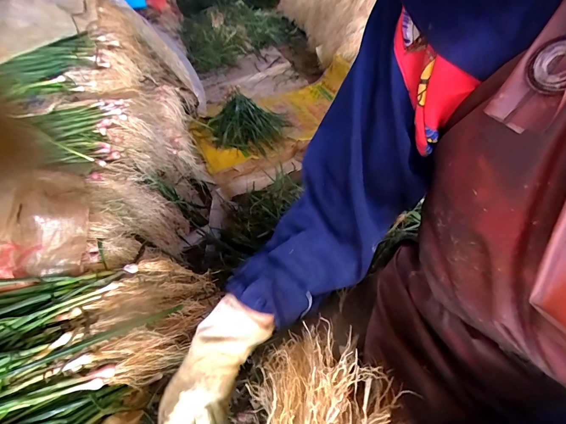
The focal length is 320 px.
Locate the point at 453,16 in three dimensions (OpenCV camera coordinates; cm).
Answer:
(9.5, -10.9, 17.9)

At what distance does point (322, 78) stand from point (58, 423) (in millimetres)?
1742

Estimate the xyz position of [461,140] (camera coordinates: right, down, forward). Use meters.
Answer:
(0.120, -0.048, 0.216)

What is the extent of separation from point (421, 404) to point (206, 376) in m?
0.221

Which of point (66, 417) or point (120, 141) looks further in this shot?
point (120, 141)

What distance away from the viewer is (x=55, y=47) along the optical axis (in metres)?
0.760

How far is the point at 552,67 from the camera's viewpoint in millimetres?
155

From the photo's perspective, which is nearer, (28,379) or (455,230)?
(455,230)

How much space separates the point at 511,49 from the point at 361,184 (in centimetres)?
15.7

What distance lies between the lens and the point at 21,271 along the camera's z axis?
0.479 metres

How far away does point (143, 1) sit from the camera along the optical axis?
144.3 cm

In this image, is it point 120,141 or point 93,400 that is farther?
point 120,141

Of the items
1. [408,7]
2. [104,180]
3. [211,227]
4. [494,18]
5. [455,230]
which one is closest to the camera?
[494,18]

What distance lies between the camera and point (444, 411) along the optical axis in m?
0.314

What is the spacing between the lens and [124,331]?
1.434ft

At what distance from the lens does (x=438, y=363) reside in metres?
0.348

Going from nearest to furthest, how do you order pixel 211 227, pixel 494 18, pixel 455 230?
1. pixel 494 18
2. pixel 455 230
3. pixel 211 227

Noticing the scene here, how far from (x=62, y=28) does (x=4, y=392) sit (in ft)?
2.683

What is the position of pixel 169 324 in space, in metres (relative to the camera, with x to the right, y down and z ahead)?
(-0.169, 0.166, 0.478)

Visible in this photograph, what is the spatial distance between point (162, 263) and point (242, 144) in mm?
783

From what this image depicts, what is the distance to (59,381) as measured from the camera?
399 millimetres

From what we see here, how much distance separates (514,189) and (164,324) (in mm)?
459

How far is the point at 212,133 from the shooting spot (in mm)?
1288
